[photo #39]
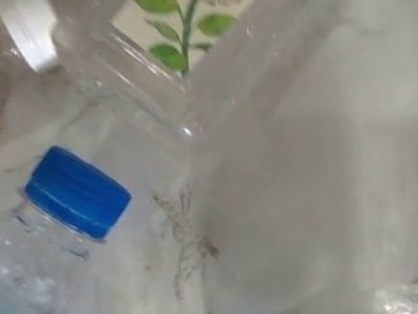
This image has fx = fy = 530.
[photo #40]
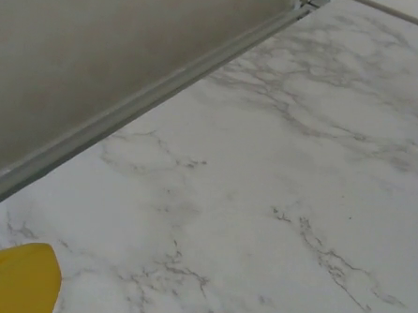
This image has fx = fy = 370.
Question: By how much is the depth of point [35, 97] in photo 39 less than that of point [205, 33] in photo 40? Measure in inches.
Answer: 8.8 inches.

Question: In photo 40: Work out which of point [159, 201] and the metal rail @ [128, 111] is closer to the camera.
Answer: Point [159, 201].

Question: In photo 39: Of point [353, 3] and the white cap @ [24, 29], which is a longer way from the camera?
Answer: Point [353, 3].

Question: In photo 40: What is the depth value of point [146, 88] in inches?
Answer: Approx. 16.1 inches.

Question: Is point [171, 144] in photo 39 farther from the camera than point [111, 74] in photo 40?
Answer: No.

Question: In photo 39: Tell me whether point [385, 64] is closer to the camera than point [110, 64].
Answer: No.

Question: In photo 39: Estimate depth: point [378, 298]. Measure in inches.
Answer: Approx. 7.8 inches.

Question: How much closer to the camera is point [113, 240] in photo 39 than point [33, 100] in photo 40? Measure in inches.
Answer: 4.6 inches.

